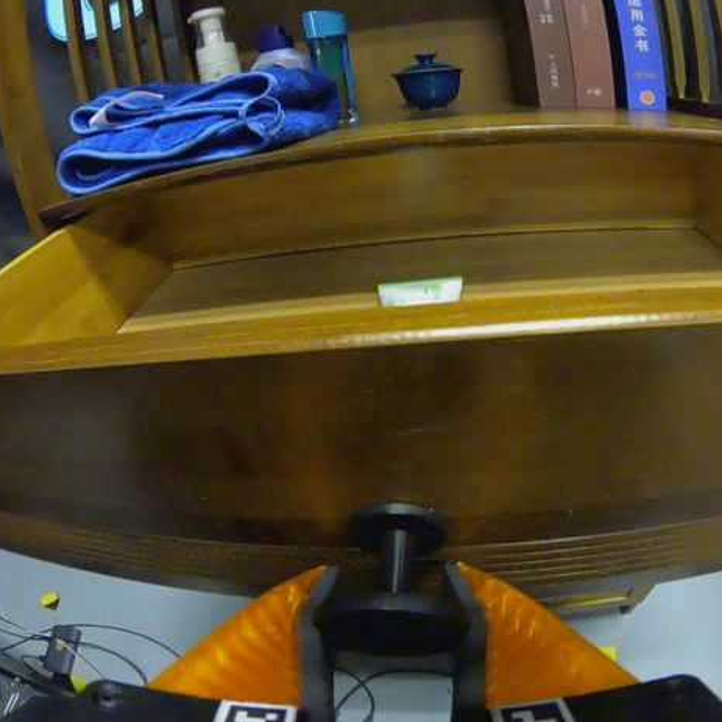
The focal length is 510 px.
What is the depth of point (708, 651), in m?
0.569
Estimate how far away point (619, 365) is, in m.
0.107
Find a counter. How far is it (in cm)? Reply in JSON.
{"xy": [477, 133], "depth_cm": 24.9}
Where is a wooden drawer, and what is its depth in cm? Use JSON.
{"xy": [448, 412], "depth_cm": 11.7}
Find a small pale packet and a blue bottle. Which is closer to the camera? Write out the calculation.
Small pale packet: at (420, 290), depth ≈ 30.9 cm
Blue bottle: at (329, 58), depth ≈ 40.2 cm
Compare the depths: 30.9 < 40.2
Closer to the camera: small pale packet
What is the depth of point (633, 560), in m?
0.140
